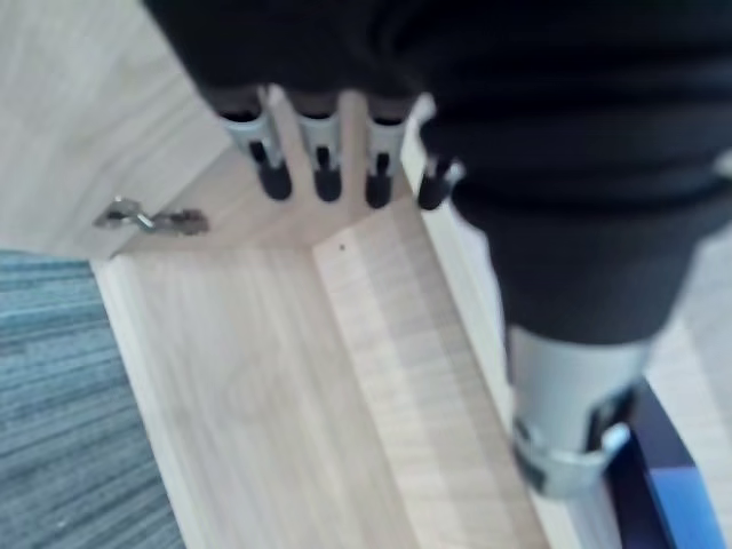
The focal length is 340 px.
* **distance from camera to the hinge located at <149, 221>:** 36.2 centimetres
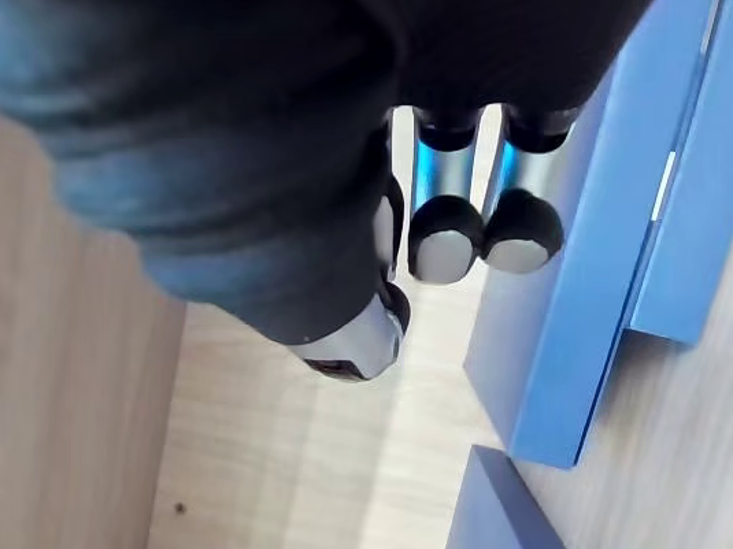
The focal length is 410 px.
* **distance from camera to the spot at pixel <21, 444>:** 25.3 centimetres
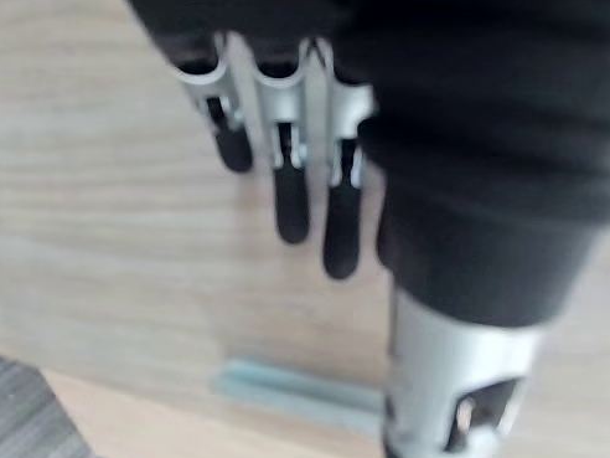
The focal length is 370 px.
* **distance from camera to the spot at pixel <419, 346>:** 7.9 centimetres
